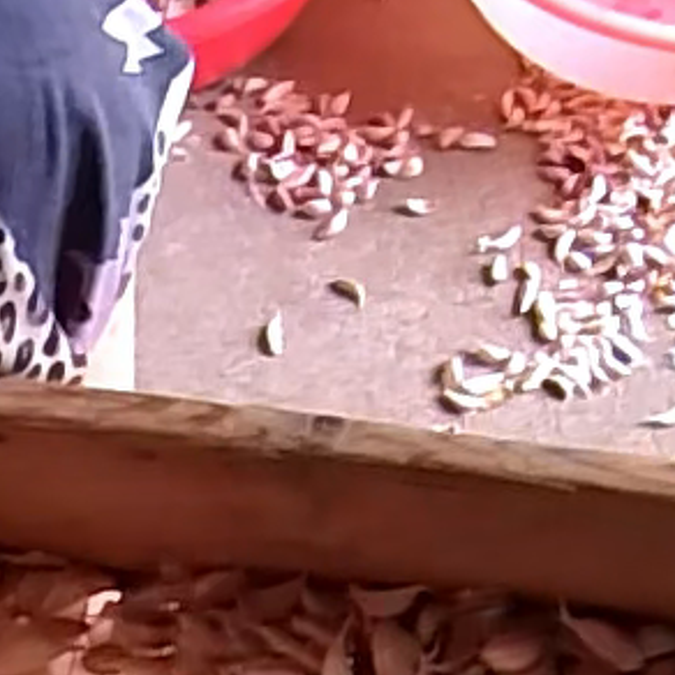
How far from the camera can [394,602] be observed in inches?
14.78

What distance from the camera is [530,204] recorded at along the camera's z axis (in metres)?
0.85

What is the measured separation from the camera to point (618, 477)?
306 mm

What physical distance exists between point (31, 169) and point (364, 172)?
22.17 inches

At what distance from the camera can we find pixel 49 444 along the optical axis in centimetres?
32.3

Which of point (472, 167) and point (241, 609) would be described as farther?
point (472, 167)

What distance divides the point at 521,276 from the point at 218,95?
24.7 centimetres

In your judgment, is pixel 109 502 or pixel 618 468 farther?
pixel 109 502

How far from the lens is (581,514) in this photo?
31.7cm

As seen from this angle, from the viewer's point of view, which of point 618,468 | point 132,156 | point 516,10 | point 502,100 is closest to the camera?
point 618,468

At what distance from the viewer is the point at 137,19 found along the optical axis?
1.129ft

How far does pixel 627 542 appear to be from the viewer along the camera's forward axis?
331 mm

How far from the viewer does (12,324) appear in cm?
31.1

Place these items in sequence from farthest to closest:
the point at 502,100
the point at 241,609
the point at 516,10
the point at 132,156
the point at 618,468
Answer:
the point at 502,100 → the point at 516,10 → the point at 241,609 → the point at 132,156 → the point at 618,468

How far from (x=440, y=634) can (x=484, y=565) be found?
28mm

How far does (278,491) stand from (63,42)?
0.12 meters

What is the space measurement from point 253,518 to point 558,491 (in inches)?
3.27

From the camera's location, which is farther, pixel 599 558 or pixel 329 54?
pixel 329 54

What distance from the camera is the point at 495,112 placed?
2.914ft

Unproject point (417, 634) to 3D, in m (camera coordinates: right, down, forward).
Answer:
(0.023, 0.083, 0.370)

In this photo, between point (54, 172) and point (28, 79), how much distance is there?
25 mm

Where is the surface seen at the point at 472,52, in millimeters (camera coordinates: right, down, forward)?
(97, -204, 909)

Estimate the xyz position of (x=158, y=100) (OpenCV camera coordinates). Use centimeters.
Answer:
(-5.0, -6.6, 35.8)
